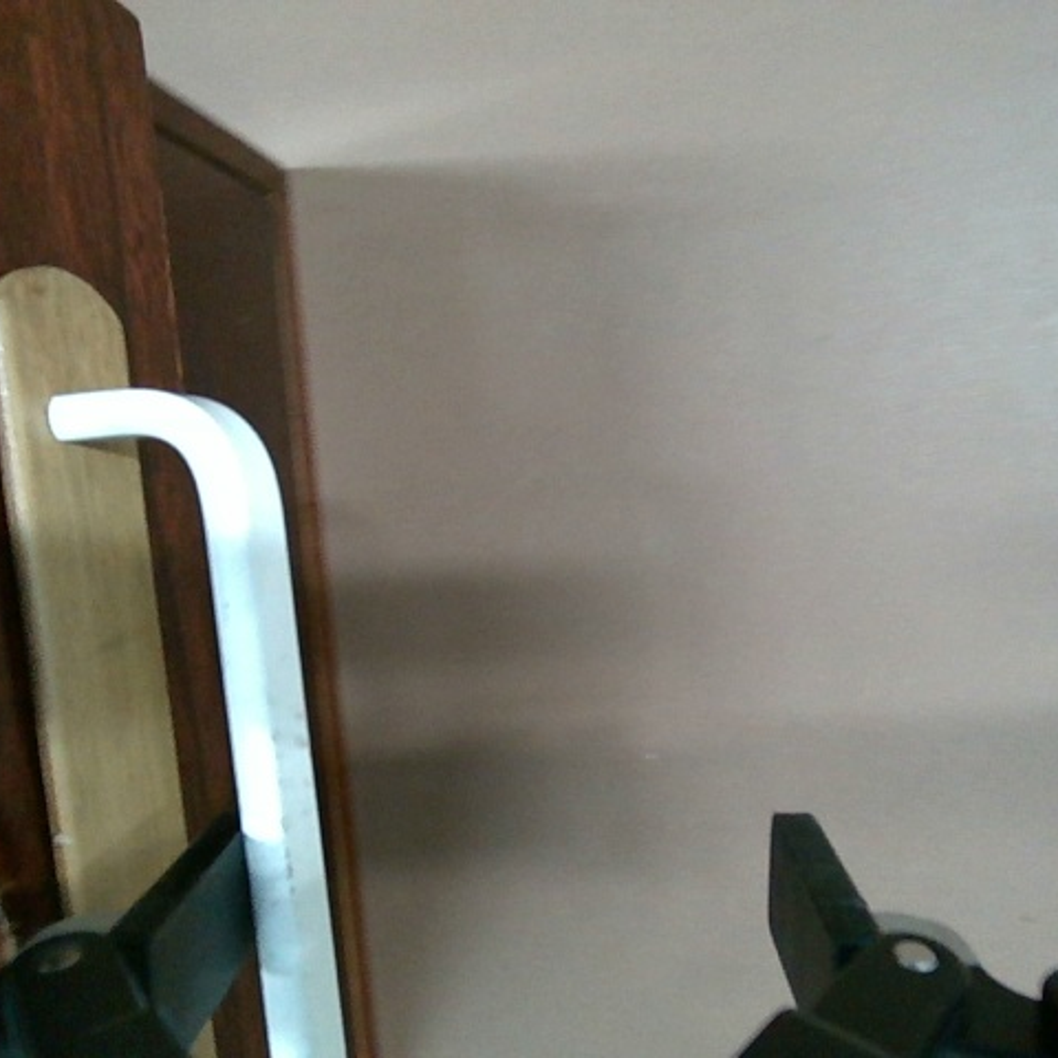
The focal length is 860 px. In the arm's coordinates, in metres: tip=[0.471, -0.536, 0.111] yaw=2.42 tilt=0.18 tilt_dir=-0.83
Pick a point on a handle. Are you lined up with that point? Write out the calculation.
Handle: at (258, 662)
Where the gripper would land: (606, 700)
Error right in the picture ≈ -0.028 m
Error up in the picture ≈ 0.047 m
Picture right, in the arm's axes = (cos(yaw), sin(yaw)) = (cos(2.42), sin(2.42)) = (-0.751, 0.661)
Picture up, in the arm's axes = (-sin(yaw), cos(yaw)) = (-0.661, -0.751)
Move = error right * picture right + error up * picture up = -0.028 * (-0.751, 0.661) + 0.047 * (-0.661, -0.751) = (-0.010, -0.054) m
New position = tip + move = (0.471, -0.536) + (-0.010, -0.054) = (0.461, -0.590) m
Length of the move = sqrt((-0.010)^2 + (-0.054)^2) = 0.055 m
Lined up (within 0.02 m)? 0.055 >= 0.02, so no
